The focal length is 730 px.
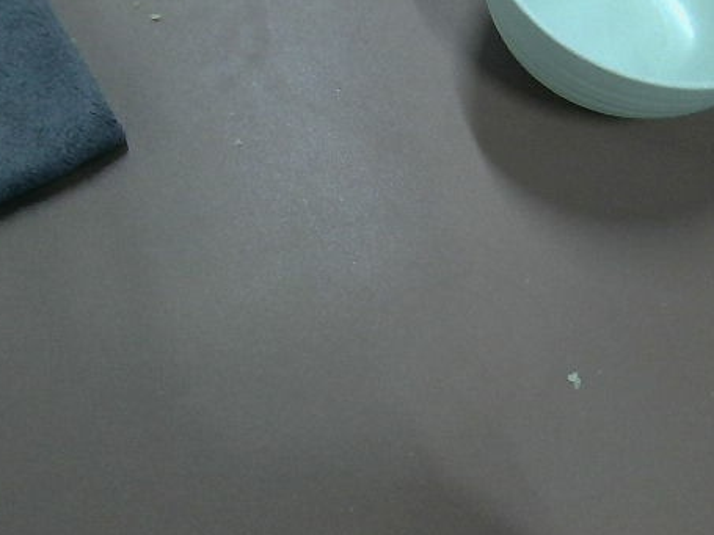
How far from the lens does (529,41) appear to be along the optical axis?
0.859 feet

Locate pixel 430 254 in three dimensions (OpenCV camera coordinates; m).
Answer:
(0.028, -0.005, 0.277)

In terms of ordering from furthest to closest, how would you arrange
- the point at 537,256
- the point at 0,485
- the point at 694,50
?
the point at 694,50
the point at 537,256
the point at 0,485

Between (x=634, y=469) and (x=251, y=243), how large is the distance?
162mm

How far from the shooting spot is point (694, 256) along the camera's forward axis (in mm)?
284

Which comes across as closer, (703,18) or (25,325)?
(25,325)

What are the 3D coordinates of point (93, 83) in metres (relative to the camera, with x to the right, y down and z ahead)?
(-0.100, -0.070, 0.281)

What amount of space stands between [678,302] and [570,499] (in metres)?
0.09

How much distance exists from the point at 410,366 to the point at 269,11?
0.532 feet

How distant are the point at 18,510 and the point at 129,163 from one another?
0.13 metres

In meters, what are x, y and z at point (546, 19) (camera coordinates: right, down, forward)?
(0.080, -0.105, 0.307)

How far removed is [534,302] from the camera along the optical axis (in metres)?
0.27

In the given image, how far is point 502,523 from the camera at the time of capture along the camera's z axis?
245mm

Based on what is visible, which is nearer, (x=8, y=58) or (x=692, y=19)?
(x=8, y=58)

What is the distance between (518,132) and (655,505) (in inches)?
6.00

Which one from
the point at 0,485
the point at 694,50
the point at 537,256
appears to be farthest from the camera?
the point at 694,50

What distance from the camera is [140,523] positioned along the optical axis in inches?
9.40

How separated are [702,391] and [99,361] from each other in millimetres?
219

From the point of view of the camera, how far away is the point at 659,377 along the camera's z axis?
0.873ft

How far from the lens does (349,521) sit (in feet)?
0.80

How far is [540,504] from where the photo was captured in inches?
9.75

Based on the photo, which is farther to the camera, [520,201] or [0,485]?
[520,201]

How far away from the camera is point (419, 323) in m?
0.27
